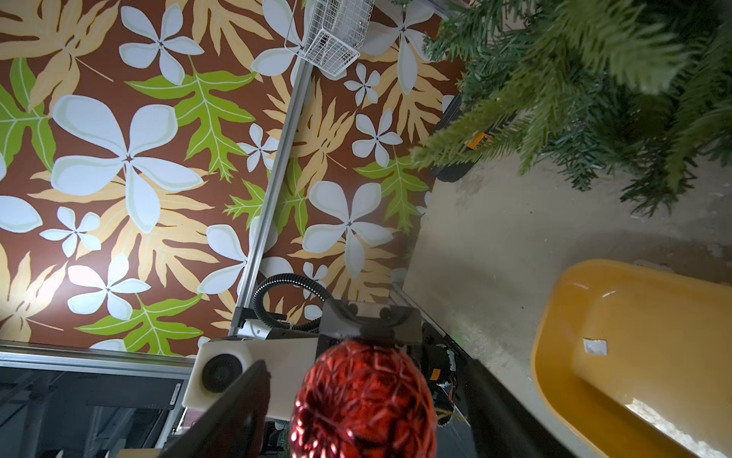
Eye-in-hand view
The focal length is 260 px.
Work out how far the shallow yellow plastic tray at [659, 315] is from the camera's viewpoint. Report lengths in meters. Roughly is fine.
0.26 m.

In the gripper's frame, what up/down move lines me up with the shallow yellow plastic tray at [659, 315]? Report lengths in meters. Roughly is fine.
0.10 m down.

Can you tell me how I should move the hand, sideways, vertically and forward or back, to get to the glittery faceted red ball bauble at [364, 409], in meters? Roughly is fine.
0.00 m to the left, then 0.00 m down, then 0.01 m back.

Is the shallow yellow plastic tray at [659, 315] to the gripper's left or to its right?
Right.

